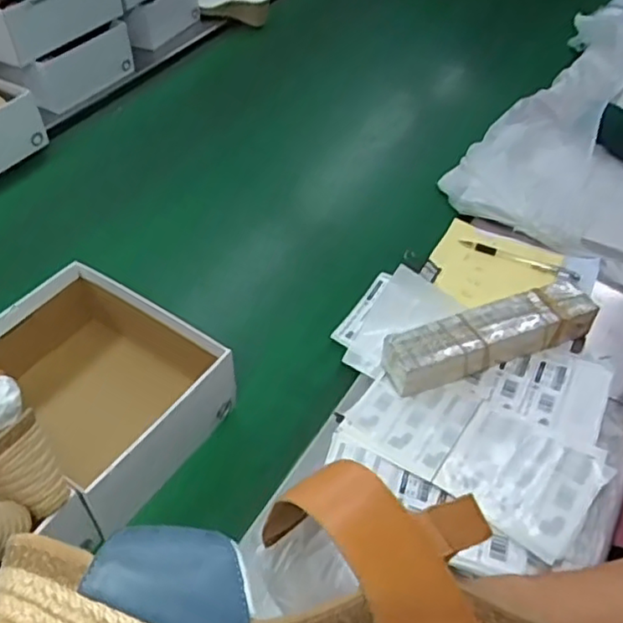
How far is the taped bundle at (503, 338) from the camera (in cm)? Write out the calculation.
Edges: (384, 372), (593, 301)
Actual span ≈ 26.0 cm
Span in pixels = √((593 - 384)² + (372 - 301)²) = 221 px
Focal length ≈ 620 px
Distance from the camera = focal length × actual span / span in pixels = 620 × 26.0 / 221 = 72.9 cm
